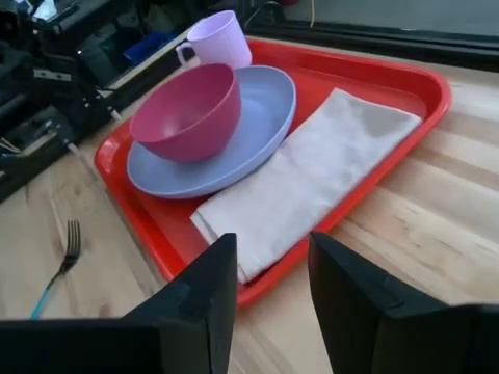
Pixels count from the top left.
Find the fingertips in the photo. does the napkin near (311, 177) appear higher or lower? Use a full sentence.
In the photo, the napkin near (311, 177) appears higher than the fingertips.
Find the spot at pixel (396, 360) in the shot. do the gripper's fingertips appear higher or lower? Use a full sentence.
The gripper's fingertips are higher in the shot.
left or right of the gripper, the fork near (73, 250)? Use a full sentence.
Relative to the end effector, the fork near (73, 250) falls on the left.
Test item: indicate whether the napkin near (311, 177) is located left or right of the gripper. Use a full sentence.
The lateral correction needed for the napkin near (311, 177) is to the right.
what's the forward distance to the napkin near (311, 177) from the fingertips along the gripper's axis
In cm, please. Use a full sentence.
Looking down the gripper's axis, the fingertips are behind the napkin near (311, 177) by 23.5 centimetres.
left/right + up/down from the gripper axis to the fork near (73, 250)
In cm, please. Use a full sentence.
The in-plane displacement from the gripper axis to the fork near (73, 250) amounts to 23.4 centimetres to the left and 18.3 centimetres down.
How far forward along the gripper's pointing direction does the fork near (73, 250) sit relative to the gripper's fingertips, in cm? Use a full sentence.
Along the gripper's pointing direction, the fork near (73, 250) lies ahead of the fingertips by 29.6 centimetres.
